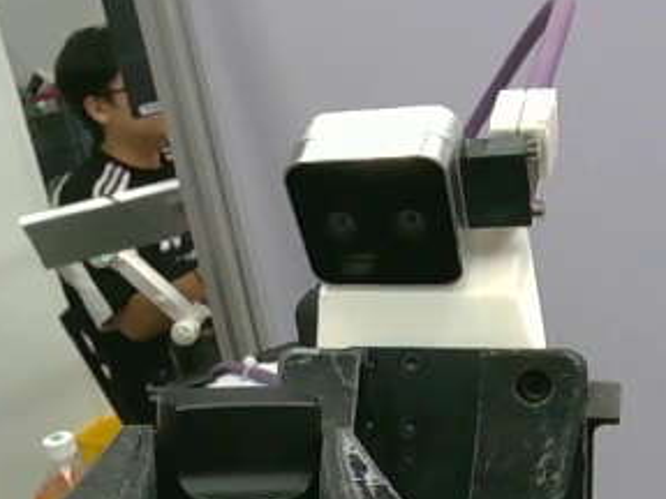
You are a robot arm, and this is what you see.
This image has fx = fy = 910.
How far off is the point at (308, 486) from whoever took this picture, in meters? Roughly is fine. Roughly 0.13 meters
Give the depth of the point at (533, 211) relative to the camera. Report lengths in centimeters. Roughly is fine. Roughly 24 centimeters
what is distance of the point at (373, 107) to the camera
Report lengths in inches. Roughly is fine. Roughly 27 inches
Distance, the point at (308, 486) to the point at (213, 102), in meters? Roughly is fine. Roughly 0.63 meters
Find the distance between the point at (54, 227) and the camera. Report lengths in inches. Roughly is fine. Roughly 44 inches
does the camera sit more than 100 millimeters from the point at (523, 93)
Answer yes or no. Yes
